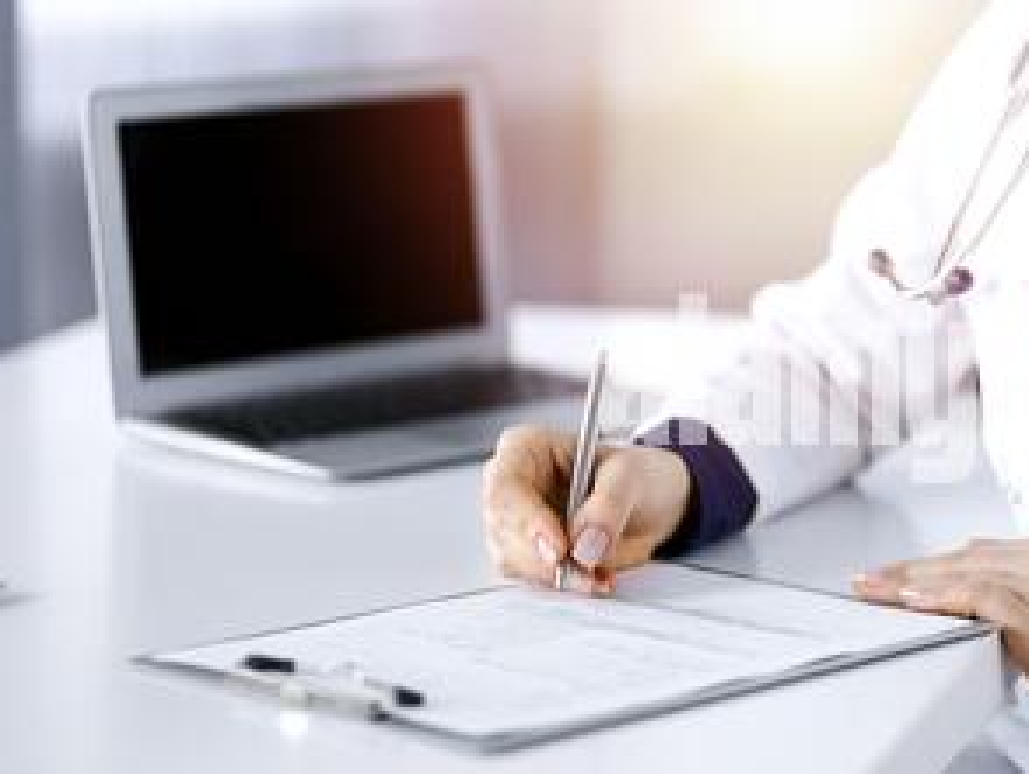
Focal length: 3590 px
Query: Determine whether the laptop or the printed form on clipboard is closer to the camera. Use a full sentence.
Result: Between the laptop and the printed form on clipboard, the one more in the foreground is the printed form on clipboard.
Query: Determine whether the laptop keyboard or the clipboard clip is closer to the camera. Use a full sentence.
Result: Between the laptop keyboard and the clipboard clip, the one more in the foreground is the clipboard clip.
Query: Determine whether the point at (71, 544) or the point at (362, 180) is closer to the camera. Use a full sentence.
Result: Between the point at (71, 544) and the point at (362, 180), the one more in the foreground is the point at (71, 544).
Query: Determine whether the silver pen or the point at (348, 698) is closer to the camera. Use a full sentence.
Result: Between the silver pen and the point at (348, 698), the one more in the foreground is the point at (348, 698).
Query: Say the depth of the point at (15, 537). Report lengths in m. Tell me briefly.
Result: The point at (15, 537) sits 1.82 m from the camera.
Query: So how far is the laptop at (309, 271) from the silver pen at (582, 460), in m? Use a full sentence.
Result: Taking depth into account, the laptop at (309, 271) and the silver pen at (582, 460) are 0.51 m apart.
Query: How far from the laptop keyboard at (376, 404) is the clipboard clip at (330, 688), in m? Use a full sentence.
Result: The straight-line distance between the clipboard clip at (330, 688) and the laptop keyboard at (376, 404) is 0.65 m.
